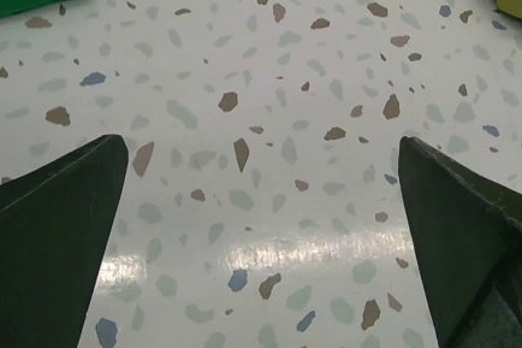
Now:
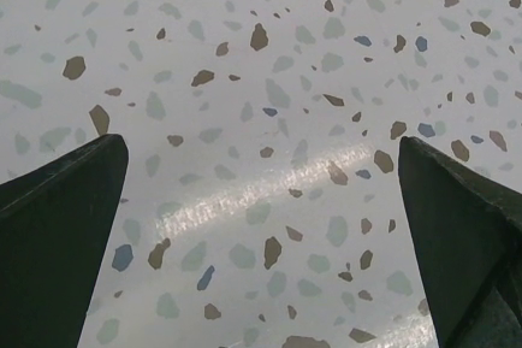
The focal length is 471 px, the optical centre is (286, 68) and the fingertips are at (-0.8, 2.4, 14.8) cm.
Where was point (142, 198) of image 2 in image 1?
[264, 230]
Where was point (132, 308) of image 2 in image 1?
[238, 329]
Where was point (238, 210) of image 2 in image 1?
[346, 265]
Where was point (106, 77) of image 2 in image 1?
[253, 115]
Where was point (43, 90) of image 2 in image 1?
[200, 115]
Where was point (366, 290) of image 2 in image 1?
out of view
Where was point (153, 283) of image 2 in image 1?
[259, 311]
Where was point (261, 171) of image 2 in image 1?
[373, 234]
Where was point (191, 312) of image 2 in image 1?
out of view
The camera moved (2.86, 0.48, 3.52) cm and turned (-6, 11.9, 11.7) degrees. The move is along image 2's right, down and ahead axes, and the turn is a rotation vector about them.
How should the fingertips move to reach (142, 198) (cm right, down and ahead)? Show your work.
In image 1: (264, 230)
Lens distortion: small
With the camera's turn undone = (264, 230) rotated by (6, -11.9, -11.7) degrees = (195, 191)
Disparity in x = 195 - 142 = 53 px
Pixels from centre = 195 - 286 = -91 px
Depth = (focal length · move right - pixels from centre · move ahead) / disparity = (471 · 2.86 - (-91) · 3.52) / 53 = (1347.06 - (-320.32)) / 53 = 1667.38 / 53 = 31.5 cm
Right of the camera = (x - centre x) · depth / focal length = (142 - 286) · 31.5 / 471 = -9.6 cm
Down from the camera = (y - centre y) · depth / focal length = (198 - 68) · 31.5 / 471 = 8.7 cm
Offset = (right, down, depth) - fingertips = (-9.6, 8.7, 31.5) - (-0.8, 2.4, 14.8) = (-8.8, 6.3, 16.7) cm
Between the fingers? no
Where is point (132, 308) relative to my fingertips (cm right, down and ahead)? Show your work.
In image 1: (238, 329)
Lens distortion: small
With the camera's turn undone = (238, 329) rotated by (6, -11.9, -11.7) degrees = (191, 289)
Disparity in x = 191 - 132 = 59 px
Pixels from centre = 191 - 286 = -95 px
Depth = (focal length · move right - pixels from centre · move ahead) / disparity = (471 · 2.86 - (-95) · 3.52) / 59 = (1347.06 - (-334.4)) / 59 = 1681.46 / 59 = 28.5 cm
Right of the camera ≈ -9.4 cm
Down from the camera ≈ 14.7 cm
Offset = (right, down, depth) - fingertips = (-9.4, 14.7, 28.5) - (-0.8, 2.4, 14.8) = (-8.6, 12.3, 13.7) cm
Between the fingers? no
